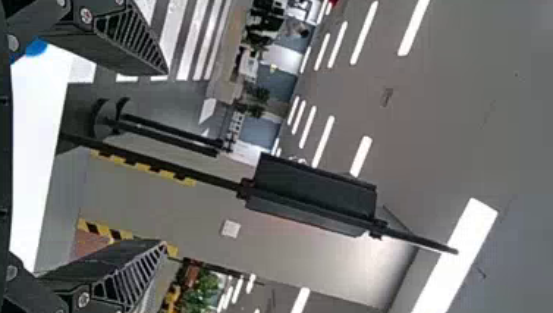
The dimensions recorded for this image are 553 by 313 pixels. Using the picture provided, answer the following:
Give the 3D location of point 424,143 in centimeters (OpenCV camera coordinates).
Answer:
(140.2, -12.5, 298.1)

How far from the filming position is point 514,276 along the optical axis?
173.2 centimetres

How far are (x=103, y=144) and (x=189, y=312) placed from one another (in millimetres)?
8958

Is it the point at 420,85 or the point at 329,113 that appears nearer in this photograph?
the point at 420,85

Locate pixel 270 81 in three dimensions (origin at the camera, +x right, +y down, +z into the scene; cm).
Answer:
(-19.9, -258.3, 1095.4)

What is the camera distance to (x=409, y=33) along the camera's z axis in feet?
13.23

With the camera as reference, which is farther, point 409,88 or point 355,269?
point 409,88

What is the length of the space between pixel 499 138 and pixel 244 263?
2.06 meters

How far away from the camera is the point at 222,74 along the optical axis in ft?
22.16

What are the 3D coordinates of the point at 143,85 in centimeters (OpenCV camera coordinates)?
(-121.3, -64.2, 288.8)

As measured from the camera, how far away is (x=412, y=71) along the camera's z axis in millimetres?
3658

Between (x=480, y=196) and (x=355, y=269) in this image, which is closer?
(x=480, y=196)

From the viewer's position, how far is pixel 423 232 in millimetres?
2605

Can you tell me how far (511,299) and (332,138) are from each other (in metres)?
4.46

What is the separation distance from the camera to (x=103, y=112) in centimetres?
221.0

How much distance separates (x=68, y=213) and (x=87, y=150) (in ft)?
1.50

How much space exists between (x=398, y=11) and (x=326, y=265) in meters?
3.99

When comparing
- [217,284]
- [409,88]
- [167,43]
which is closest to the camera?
[167,43]

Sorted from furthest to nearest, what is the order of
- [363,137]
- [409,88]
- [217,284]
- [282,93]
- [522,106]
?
[282,93] → [217,284] → [363,137] → [409,88] → [522,106]

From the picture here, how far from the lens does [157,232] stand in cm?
242.8

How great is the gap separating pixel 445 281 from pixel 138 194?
2.29 m

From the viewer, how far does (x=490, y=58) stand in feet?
8.04

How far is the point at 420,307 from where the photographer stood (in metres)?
2.36
